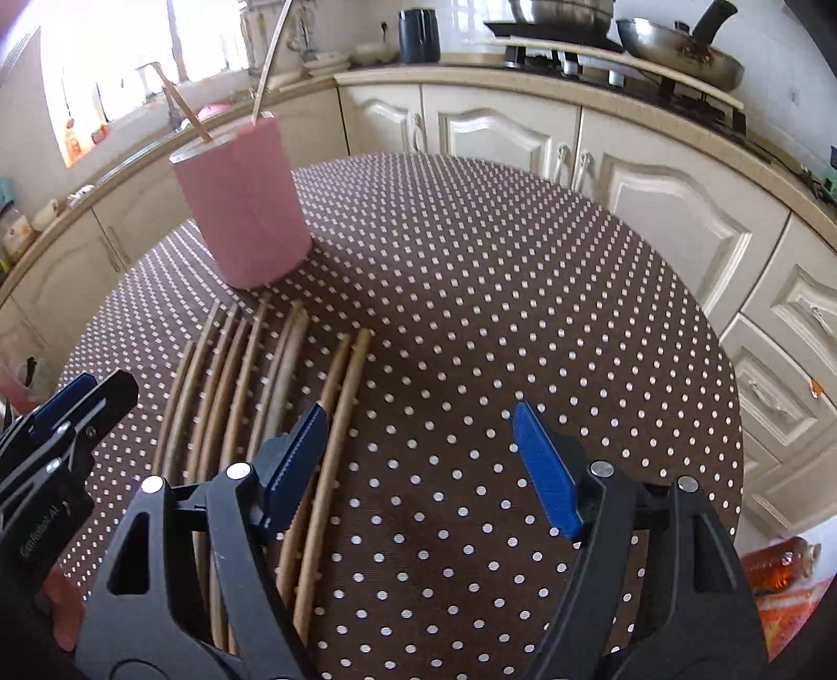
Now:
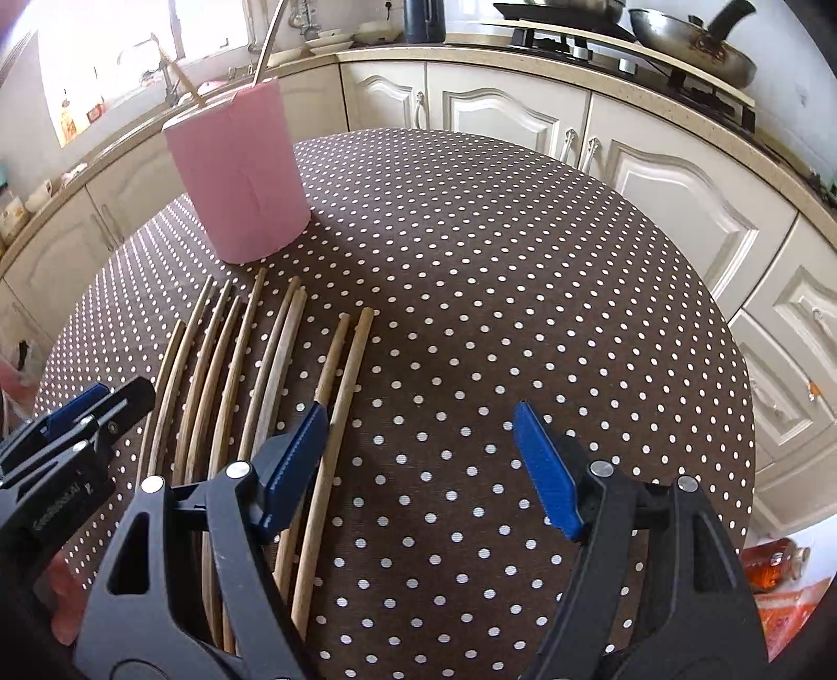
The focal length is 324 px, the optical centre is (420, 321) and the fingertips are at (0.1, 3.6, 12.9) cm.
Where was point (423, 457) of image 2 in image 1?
[413, 462]
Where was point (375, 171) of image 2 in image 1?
[373, 199]
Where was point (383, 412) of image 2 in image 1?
[377, 422]
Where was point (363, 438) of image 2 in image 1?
[359, 446]
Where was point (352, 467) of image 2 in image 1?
[350, 472]
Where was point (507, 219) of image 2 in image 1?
[495, 242]
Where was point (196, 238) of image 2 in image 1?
[203, 263]
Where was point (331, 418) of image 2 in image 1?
[332, 427]
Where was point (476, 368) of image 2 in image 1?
[462, 382]
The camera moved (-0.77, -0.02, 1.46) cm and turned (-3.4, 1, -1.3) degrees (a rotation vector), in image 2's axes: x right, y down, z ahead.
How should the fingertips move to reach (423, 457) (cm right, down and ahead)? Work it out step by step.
In image 1: (413, 462)
Lens distortion: small
Corrected for the turn = (413, 462) rotated by (3.4, -1, 1.3) degrees = (405, 440)
Disparity in x = 405 − 423 = -18 px
Pixels from centre = 405 − 420 = -15 px
Depth = (focal length × move right − pixels from centre × move ahead) ÷ disparity = (324 × (-0.77) − (-15) × 1.46) ÷ (-18) = (-249.48 − (-21.9)) ÷ (-18) = -227.58 ÷ (-18) = 12.6 cm
Right of the camera ≈ 0.1 cm
Down from the camera ≈ 5.7 cm
Offset = (right, down, depth) − fingertips = (0.1, 5.7, 12.6) − (0.1, 3.6, 12.9) = (0.0, 2.1, -0.3) cm
Is that point where the fingertips would close? no
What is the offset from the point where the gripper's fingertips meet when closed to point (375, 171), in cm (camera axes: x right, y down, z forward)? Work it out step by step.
In image 1: (373, 199)
Lens distortion: small
Corrected for the turn = (373, 199) rotated by (3.4, -1, 1.3) degrees = (369, 175)
Disparity in x = 369 − 375 = -6 px, too small to triangulate
Estimated depth ≈ 26.7 cm
Right of the camera ≈ -4.0 cm
Down from the camera ≈ -13.5 cm
Offset = (right, down, depth) − fingertips = (-4.0, -13.5, 26.7) − (0.1, 3.6, 12.9) = (-4.1, -17.1, 13.8) cm
Is that point where the fingertips would close? no
